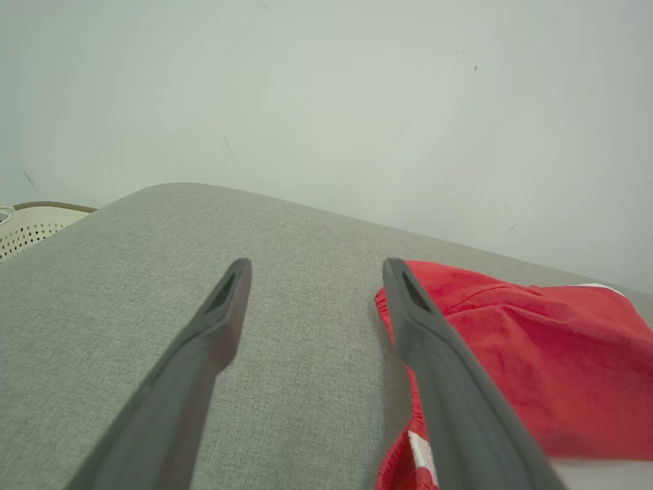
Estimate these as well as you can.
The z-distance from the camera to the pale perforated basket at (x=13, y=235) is 63.0 cm.
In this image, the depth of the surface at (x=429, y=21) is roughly 52.1 cm.
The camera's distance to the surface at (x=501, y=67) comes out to 53.8 cm.
